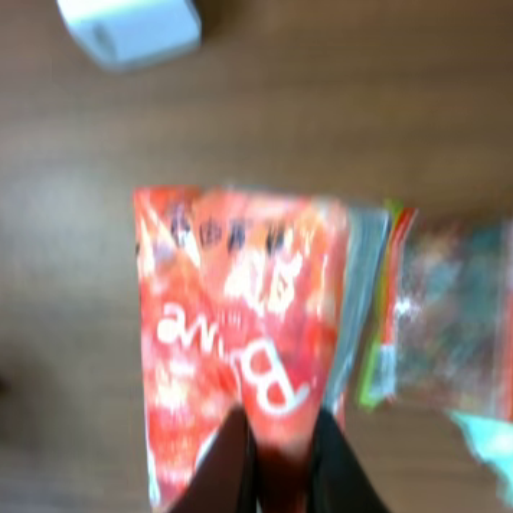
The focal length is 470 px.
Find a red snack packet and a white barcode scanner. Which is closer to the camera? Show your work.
Red snack packet: at (241, 251), depth: about 8.8 cm
White barcode scanner: at (133, 33), depth: about 34.2 cm
Compare the depths: 8.8 < 34.2
Closer to the camera: red snack packet
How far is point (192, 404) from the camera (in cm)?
9.5
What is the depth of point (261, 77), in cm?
35.6
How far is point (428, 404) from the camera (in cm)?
28.9
